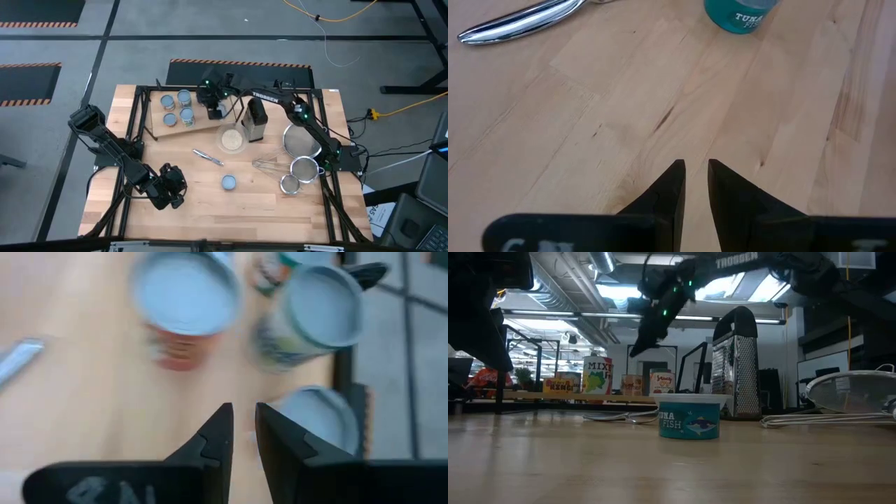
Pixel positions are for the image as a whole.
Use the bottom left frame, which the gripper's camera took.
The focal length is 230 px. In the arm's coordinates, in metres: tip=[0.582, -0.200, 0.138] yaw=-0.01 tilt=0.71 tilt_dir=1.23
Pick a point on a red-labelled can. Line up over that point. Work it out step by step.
Red-labelled can: pixel (186, 294)
Where the gripper would land: (197, 433)
Offset right in the image ≈ -0.030 m
Offset up in the image ≈ 0.076 m
Image right, in the arm's axes = (cos(yaw), sin(yaw)) = (cos(-0.01), sin(-0.01)) = (1.000, -0.010)
Image up, in the arm's axes = (-sin(yaw), cos(yaw)) = (0.010, 1.000)
Move = offset right * image right + offset up * image up = -0.030 * (1.000, -0.010) + 0.076 * (0.010, 1.000) = (-0.029, 0.076) m
Target = tip + move = (0.582, -0.200) + (-0.029, 0.076) = (0.553, -0.124) m
Length of the move = sqrt((-0.029)^2 + 0.076^2) = 0.081 m
Lined up to begin with (within 0.02 m)? 0.081 >= 0.02, so no
